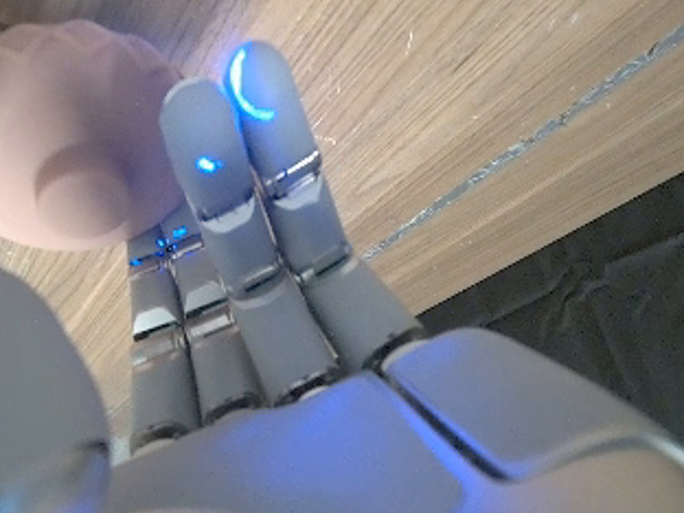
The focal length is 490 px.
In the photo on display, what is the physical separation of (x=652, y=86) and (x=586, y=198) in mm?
163

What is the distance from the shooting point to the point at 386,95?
0.32 m

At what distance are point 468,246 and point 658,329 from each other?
19.9cm

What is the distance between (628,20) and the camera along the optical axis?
0.34 metres

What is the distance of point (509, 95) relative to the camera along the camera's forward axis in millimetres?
365

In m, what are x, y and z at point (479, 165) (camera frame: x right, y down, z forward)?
(0.101, -0.064, 0.434)

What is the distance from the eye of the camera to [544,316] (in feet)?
2.18

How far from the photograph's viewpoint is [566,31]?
1.087 feet

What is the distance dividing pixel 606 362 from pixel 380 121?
0.42m

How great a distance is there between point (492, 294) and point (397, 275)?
0.574 feet

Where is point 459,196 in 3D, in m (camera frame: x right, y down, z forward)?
(0.094, -0.046, 0.467)

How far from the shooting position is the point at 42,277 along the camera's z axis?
0.34 metres

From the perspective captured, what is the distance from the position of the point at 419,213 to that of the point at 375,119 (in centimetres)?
15.6

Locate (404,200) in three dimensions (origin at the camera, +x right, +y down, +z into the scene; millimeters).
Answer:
(46, -41, 439)

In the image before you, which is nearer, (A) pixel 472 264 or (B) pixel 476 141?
(B) pixel 476 141

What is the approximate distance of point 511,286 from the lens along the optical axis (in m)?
0.69

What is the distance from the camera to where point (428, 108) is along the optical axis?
344mm

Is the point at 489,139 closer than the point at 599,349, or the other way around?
the point at 489,139

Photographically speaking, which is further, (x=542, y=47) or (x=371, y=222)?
(x=371, y=222)

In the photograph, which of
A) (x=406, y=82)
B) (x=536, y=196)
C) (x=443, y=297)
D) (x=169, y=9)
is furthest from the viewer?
(x=443, y=297)

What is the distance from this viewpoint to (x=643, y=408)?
0.58m

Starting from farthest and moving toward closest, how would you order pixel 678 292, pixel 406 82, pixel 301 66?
pixel 678 292
pixel 406 82
pixel 301 66

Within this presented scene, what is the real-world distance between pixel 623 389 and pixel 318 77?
1.619 ft
